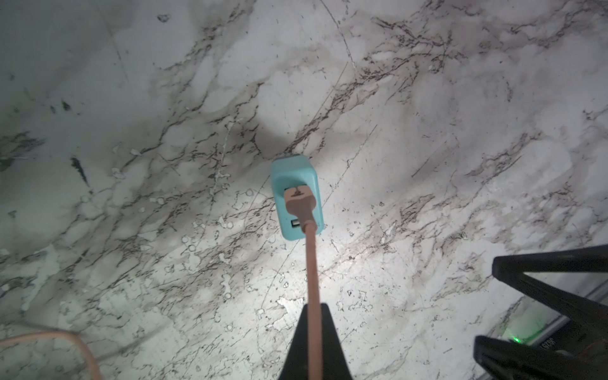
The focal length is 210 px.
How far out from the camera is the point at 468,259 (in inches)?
8.54

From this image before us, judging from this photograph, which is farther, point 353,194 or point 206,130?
point 353,194

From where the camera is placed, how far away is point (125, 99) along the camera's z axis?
0.14 m

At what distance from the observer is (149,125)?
14.5 cm

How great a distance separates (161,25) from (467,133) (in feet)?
0.84

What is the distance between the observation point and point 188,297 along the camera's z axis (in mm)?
163

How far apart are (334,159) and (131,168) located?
0.15m

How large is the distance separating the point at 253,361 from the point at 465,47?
316 mm

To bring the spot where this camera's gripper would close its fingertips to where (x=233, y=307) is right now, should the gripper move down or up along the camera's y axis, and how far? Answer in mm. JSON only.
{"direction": "down", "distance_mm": 36}

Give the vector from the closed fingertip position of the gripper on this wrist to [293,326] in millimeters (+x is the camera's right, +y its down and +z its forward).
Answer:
(-15, 56, 87)

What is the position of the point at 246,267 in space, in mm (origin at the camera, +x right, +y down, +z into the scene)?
(-51, 55, 170)

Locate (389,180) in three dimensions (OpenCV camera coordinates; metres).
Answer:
(0.070, -0.010, 0.187)

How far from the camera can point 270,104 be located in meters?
0.16

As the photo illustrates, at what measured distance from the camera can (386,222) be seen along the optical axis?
0.19m

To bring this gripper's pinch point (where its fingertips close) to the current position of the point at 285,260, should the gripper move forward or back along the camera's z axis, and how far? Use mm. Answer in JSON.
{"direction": "forward", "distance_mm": 81}

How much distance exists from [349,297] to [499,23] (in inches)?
10.62

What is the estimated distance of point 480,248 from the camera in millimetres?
219

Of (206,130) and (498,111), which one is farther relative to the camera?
(498,111)

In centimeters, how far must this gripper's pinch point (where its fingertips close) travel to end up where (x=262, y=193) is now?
9.4

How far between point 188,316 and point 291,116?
0.17 metres

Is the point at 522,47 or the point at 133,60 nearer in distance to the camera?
the point at 133,60

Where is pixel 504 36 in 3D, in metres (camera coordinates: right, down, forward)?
(0.178, -0.135, 0.195)

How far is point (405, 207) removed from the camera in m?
0.19

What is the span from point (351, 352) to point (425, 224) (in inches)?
5.26

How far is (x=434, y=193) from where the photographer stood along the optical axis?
199 mm
